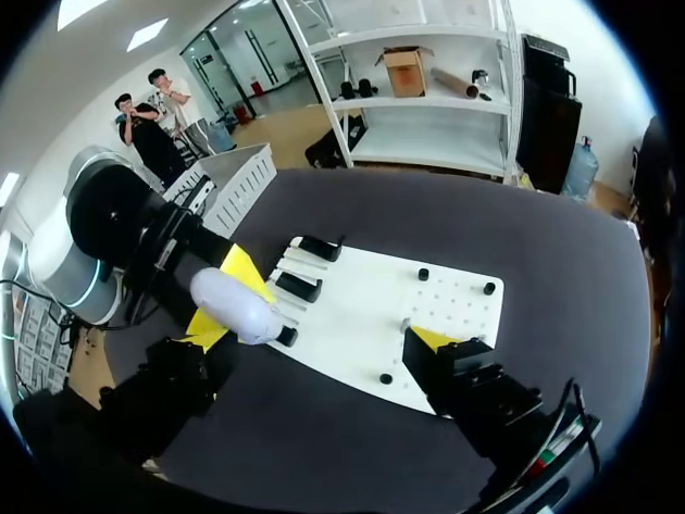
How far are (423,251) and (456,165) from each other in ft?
4.12

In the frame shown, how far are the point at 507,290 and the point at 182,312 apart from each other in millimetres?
496

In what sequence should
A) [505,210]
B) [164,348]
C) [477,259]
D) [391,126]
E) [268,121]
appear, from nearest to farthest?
[164,348]
[477,259]
[505,210]
[391,126]
[268,121]

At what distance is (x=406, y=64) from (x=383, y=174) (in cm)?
93.4

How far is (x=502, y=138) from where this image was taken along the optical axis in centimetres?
119.8

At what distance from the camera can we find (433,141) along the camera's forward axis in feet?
4.54

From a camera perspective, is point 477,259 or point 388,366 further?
point 477,259

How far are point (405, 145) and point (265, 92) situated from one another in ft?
11.75

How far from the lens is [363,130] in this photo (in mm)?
1688

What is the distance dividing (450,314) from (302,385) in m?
0.18

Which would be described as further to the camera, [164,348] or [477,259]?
[477,259]

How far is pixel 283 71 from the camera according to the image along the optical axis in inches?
119.58

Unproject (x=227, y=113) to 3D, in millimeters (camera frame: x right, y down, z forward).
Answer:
(-2011, -2567, 3142)

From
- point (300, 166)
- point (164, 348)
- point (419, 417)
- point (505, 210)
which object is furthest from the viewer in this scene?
point (300, 166)

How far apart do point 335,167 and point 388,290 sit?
1560 mm

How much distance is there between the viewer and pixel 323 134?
7.124ft

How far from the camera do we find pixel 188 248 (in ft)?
0.48

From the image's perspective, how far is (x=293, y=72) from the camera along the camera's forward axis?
3.09 metres

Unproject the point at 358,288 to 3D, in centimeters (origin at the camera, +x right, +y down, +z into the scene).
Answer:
(1.9, 3.7, 27.1)

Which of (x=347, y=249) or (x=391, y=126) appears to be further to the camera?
(x=391, y=126)

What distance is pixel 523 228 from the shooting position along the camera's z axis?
249mm

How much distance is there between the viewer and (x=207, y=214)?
0.35 m

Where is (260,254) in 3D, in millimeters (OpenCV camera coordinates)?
(-132, -3, 356)
